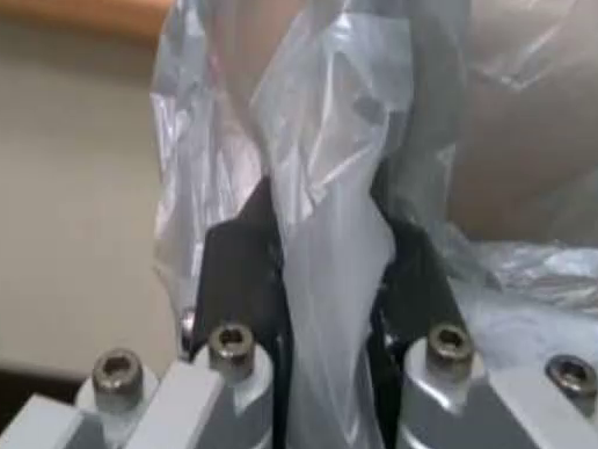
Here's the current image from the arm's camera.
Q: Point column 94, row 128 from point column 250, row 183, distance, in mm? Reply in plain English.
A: They're about 150 millimeters apart.
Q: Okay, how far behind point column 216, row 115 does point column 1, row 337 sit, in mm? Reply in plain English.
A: Something like 147 millimeters.
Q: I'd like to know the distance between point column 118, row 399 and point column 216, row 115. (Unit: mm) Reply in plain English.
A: Somewhere around 65 millimeters.
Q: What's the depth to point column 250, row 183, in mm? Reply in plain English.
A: Around 136 millimeters.
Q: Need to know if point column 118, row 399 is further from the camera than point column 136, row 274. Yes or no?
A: No.
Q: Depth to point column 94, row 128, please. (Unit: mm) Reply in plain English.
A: Roughly 258 millimeters from the viewpoint.
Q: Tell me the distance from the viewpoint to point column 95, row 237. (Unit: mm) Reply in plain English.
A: The camera is 275 millimeters from point column 95, row 237.
